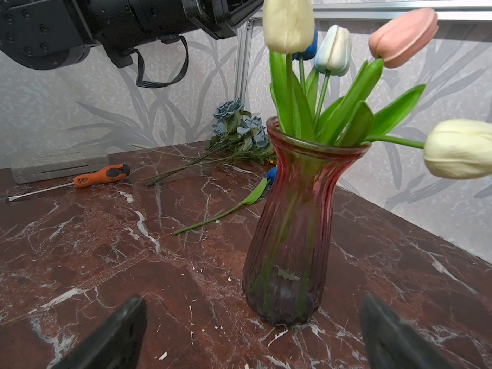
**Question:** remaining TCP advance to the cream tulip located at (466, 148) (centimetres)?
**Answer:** I'd say 6.7 cm.

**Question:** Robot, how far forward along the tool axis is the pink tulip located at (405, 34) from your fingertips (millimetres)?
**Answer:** Around 141 mm forward.

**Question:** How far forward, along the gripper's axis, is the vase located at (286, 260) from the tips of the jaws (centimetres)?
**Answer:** It's 12.0 cm.

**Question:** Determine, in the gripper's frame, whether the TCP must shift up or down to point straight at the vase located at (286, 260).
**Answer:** In gripper coordinates, the vertical direction toward the vase located at (286, 260) is down.

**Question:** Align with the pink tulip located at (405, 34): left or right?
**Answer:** The answer is right.

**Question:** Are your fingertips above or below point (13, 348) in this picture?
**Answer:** The fingertips appear above point (13, 348) in the picture.

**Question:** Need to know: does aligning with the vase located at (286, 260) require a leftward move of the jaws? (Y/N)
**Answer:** N

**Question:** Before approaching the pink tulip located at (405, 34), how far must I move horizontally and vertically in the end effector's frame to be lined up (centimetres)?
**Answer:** The alignment correction needed for the pink tulip located at (405, 34) in the end effector's frame is 12.0 cm to the right and 9.3 cm up.

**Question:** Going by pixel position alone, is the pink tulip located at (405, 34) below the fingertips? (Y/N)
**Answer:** N.

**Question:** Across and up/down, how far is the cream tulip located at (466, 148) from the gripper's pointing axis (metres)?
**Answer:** Move 0.129 m to the right and 0.035 m up.

